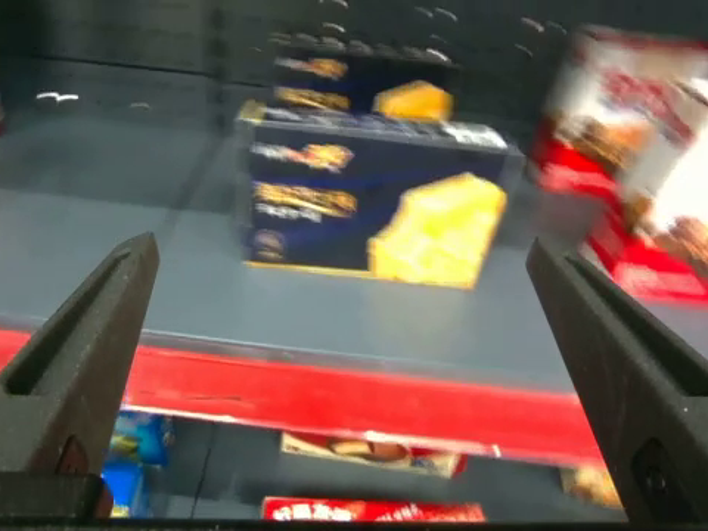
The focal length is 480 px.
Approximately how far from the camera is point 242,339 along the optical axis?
27.1 centimetres

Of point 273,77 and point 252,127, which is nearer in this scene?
point 252,127

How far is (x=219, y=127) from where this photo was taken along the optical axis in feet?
1.561

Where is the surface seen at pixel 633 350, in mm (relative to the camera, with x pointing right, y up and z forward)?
(49, -15, 90)

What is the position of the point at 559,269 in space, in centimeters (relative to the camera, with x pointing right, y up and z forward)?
(4.6, -0.1, 11.3)

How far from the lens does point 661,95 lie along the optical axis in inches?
16.25

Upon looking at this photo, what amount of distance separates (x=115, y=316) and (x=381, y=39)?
0.413 metres

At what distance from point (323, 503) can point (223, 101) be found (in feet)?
1.366

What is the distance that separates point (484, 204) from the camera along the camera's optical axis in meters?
0.304

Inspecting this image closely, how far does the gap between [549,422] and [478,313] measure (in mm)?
74

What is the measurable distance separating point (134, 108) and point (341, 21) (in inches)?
8.61

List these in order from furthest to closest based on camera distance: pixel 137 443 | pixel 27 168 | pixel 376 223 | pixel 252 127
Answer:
pixel 137 443 → pixel 27 168 → pixel 376 223 → pixel 252 127

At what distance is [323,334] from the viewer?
0.285 m

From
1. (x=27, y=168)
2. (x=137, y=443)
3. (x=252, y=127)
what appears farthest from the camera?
(x=137, y=443)

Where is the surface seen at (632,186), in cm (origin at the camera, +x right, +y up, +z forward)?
(17.4, 5.0, 32.2)

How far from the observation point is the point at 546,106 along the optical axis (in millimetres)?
478

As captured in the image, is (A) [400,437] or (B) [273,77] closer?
(A) [400,437]

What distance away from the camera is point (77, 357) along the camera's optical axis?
0.078 metres

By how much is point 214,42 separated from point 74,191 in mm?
186

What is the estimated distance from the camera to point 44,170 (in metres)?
0.379

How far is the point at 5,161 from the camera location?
0.383 metres

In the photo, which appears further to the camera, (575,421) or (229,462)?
(229,462)

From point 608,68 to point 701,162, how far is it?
15.7 centimetres
